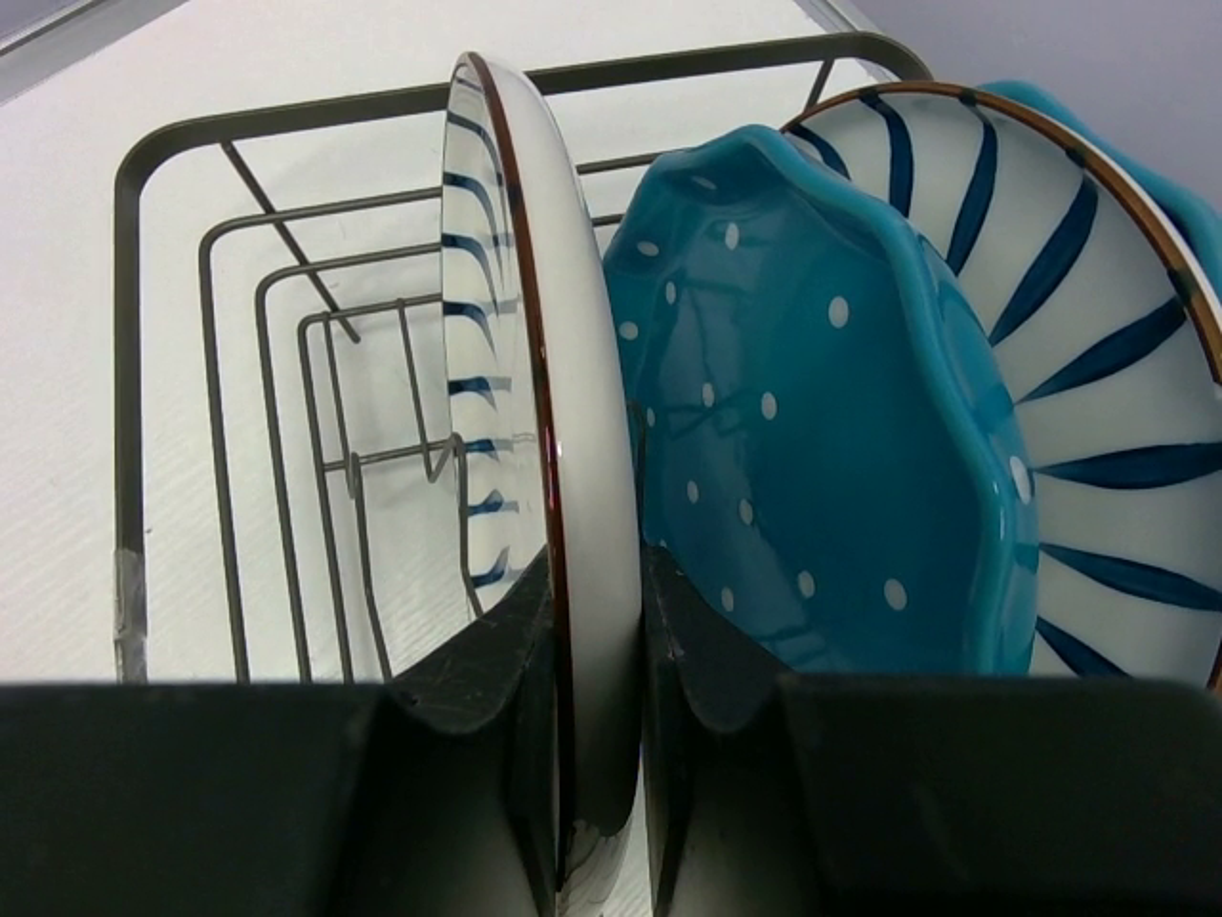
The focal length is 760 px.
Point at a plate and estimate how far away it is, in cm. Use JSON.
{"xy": [1096, 304], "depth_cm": 14.9}
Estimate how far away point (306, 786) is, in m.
0.032
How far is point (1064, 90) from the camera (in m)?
0.385
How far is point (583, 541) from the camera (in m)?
0.101
